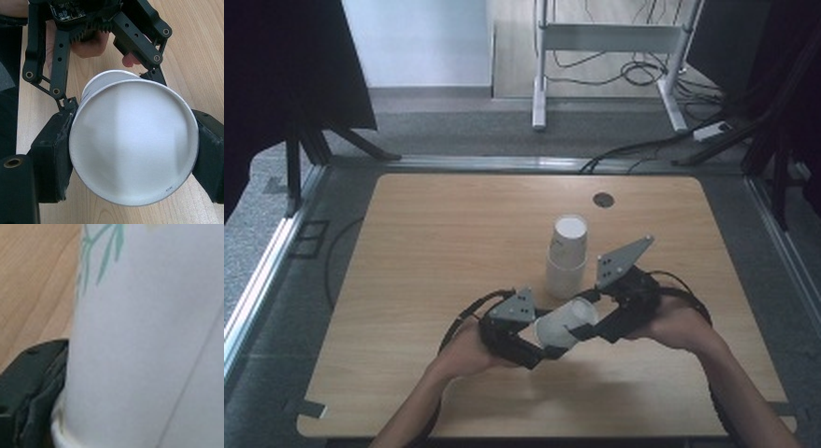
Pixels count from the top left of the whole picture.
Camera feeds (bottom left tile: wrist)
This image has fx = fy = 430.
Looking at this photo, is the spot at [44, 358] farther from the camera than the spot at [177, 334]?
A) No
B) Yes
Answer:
B
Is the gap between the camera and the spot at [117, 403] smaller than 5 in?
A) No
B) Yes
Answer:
B
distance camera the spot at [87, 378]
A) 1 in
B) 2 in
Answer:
B
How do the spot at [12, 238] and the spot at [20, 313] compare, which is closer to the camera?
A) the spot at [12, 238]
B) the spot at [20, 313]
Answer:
B
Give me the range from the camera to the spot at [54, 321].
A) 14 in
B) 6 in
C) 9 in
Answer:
C
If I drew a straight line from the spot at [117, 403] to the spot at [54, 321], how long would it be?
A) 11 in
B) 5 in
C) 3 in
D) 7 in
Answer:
D
